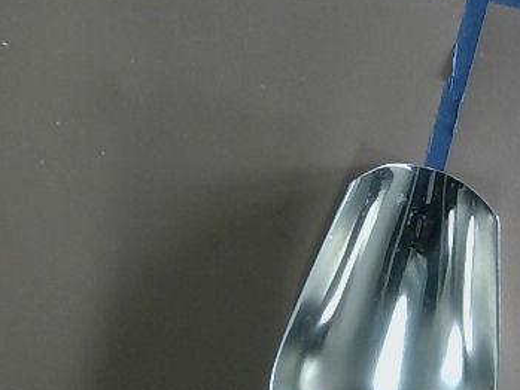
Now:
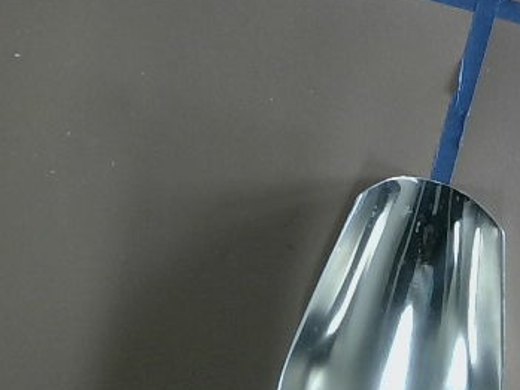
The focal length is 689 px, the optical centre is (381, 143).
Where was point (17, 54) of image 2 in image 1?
[4, 43]
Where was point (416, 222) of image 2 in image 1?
[410, 210]
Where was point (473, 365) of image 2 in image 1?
[468, 353]
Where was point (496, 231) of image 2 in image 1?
[492, 218]
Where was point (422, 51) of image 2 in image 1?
[415, 36]
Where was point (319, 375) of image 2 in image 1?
[313, 365]
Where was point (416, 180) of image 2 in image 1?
[410, 167]
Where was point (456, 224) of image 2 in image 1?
[451, 211]
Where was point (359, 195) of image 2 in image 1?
[352, 183]
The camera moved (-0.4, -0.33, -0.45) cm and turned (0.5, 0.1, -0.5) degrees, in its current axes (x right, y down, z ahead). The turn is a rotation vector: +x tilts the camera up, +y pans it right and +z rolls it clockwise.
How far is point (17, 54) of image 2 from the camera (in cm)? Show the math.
Match in image 1: (4, 43)
Lens distortion: small
Without the rotation = (4, 43) rotated by (-0.5, -0.1, 0.5) degrees = (4, 46)
Parallax in x = 4 − 17 = -13 px
Pixels from centre = 4 − 381 = -377 px
Depth = (focal length × move right − pixels from centre × move ahead) ÷ parallax = (689 × (-0.4) − (-377) × (-0.45)) ÷ (-13) = (-275.6 − 169.65) ÷ (-13) = -445.25 ÷ (-13) = 34.2 cm
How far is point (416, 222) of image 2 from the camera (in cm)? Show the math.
Match in image 1: (410, 210)
Lens distortion: small
Without the rotation = (410, 210) rotated by (-0.5, -0.1, 0.5) degrees = (408, 216)
Parallax in x = 408 − 416 = -8 px, too small to triangulate
Depth ≈ 32.6 cm
